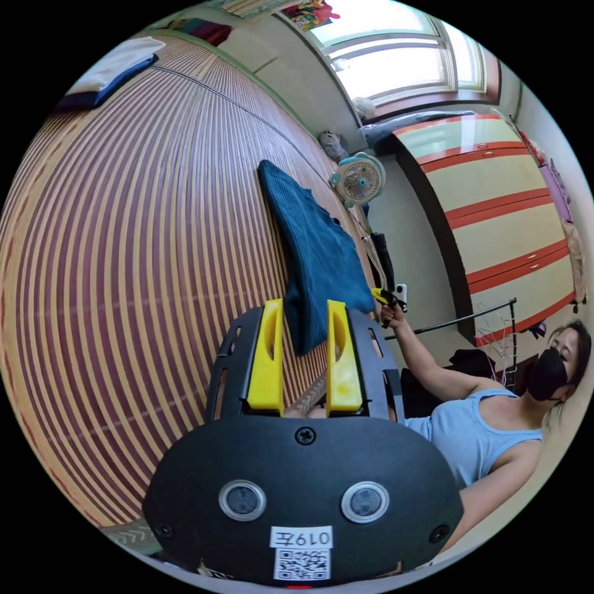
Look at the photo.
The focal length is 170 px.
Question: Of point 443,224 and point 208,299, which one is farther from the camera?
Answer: point 443,224

